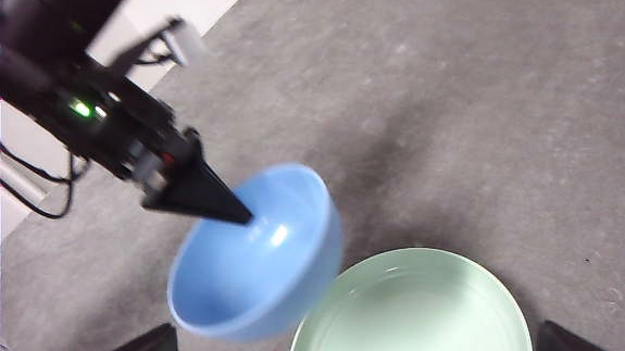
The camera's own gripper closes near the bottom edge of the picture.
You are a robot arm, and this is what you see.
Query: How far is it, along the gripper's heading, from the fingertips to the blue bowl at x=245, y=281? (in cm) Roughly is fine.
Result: 26
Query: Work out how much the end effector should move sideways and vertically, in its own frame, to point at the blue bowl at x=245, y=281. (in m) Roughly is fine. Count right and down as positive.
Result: [-0.09, 0.13]
